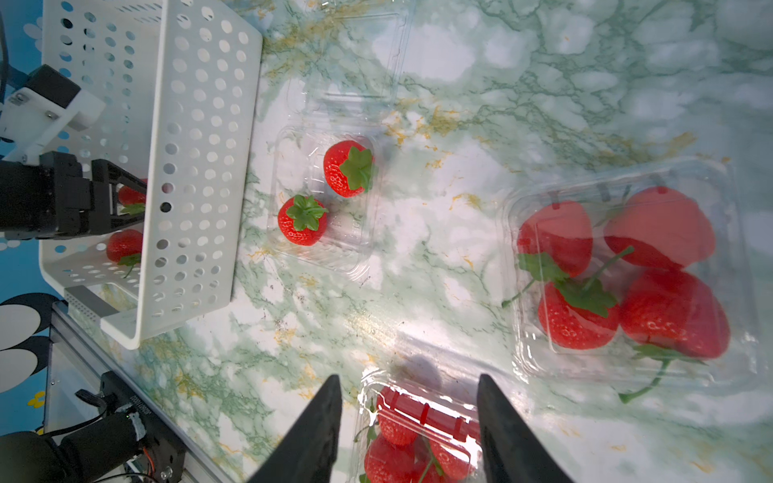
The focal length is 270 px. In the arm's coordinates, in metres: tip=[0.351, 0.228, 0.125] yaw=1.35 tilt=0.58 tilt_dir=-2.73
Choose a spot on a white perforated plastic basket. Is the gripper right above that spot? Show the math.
White perforated plastic basket: pixel (167, 57)
Spot straight below the gripper: (457, 308)
Offset right in the picture: about -0.191 m
Offset up in the picture: about 0.166 m
Picture right, in the arm's axes = (cos(yaw), sin(yaw)) = (cos(1.35), sin(1.35)) = (0.219, 0.976)
Picture up, in the arm's axes = (-sin(yaw), cos(yaw)) = (-0.976, 0.219)
Move = offset right * picture right + offset up * picture up = -0.191 * (0.219, 0.976) + 0.166 * (-0.976, 0.219) = (-0.204, -0.150) m
New position = tip + move = (0.351, 0.228) + (-0.204, -0.150) = (0.147, 0.078) m
Length of the move = sqrt((-0.204)^2 + (-0.150)^2) = 0.253 m
Lined up (within 0.02 m)? 0.253 >= 0.02, so no
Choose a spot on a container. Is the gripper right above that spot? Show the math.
Container: pixel (640, 215)
Spot straight below the gripper: (457, 308)
Offset right in the picture: about 0.096 m
Offset up in the picture: about 0.061 m
Picture right, in the arm's axes = (cos(yaw), sin(yaw)) = (cos(1.35), sin(1.35)) = (0.219, 0.976)
Picture up, in the arm's axes = (-sin(yaw), cos(yaw)) = (-0.976, 0.219)
Move = offset right * picture right + offset up * picture up = 0.096 * (0.219, 0.976) + 0.061 * (-0.976, 0.219) = (-0.039, 0.107) m
New position = tip + move = (0.351, 0.228) + (-0.039, 0.107) = (0.312, 0.335) m
Length of the move = sqrt((-0.039)^2 + 0.107^2) = 0.114 m
Lined up (within 0.02 m)? 0.114 >= 0.02, so no
